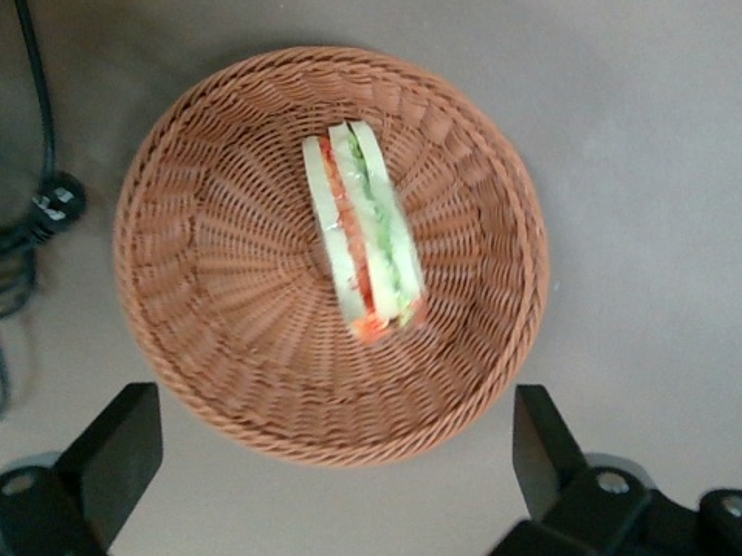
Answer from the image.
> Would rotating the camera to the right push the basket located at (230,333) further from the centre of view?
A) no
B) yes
B
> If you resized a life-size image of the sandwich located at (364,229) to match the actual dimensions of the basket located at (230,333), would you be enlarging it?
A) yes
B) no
A
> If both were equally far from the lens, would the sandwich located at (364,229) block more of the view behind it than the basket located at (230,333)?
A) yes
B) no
B
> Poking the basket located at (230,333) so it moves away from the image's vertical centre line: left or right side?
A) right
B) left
A
